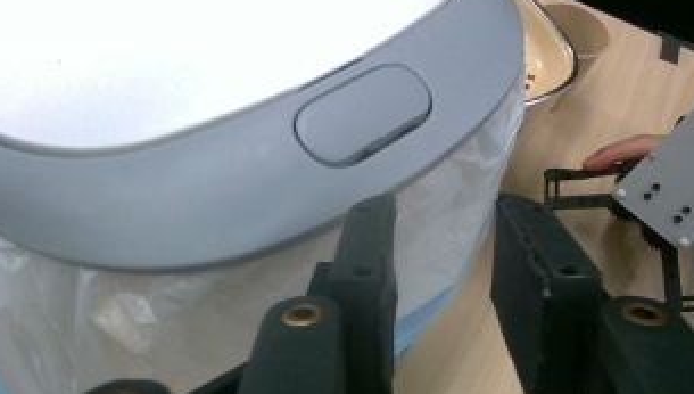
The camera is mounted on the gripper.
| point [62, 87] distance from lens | 0.13 m |
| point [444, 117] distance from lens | 0.14 m |
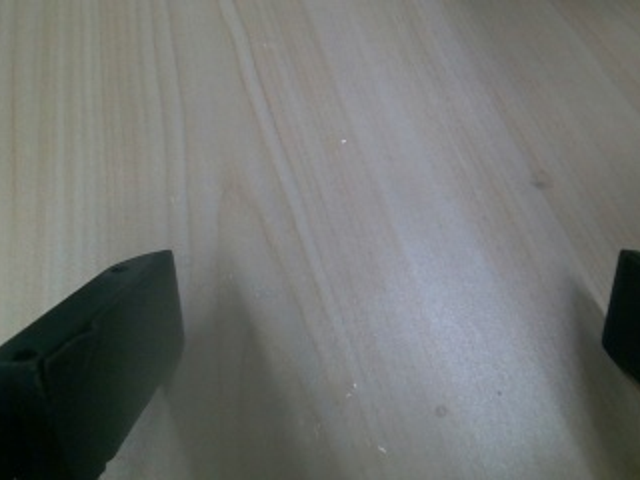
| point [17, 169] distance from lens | 0.12 m |
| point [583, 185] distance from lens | 0.11 m |
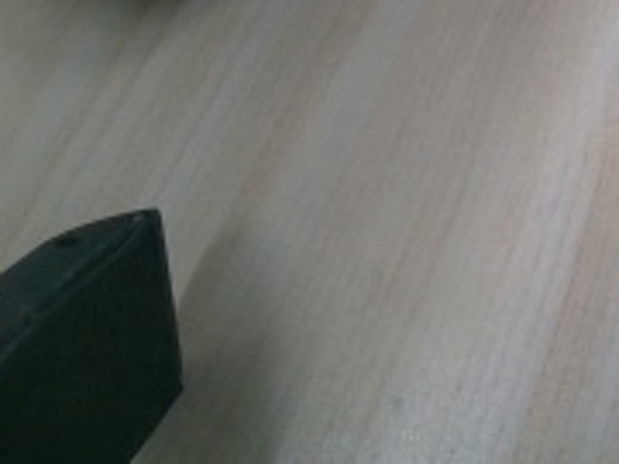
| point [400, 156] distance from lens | 0.11 m |
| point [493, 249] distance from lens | 0.10 m |
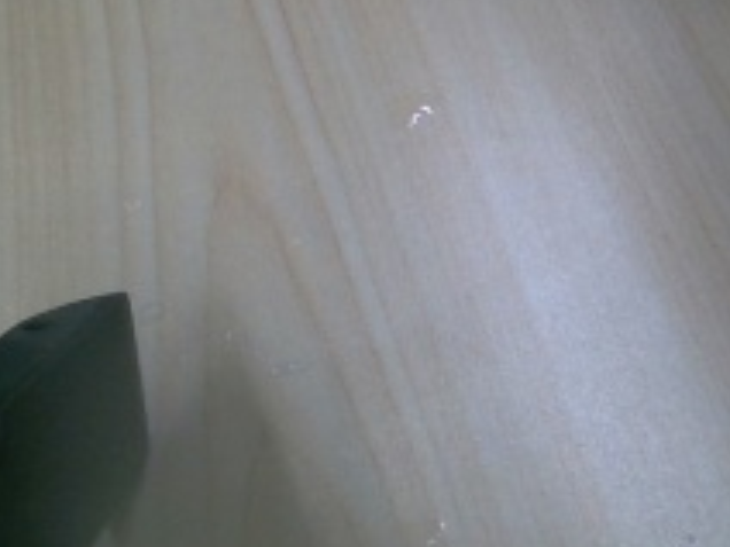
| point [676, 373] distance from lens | 0.10 m |
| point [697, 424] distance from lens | 0.09 m |
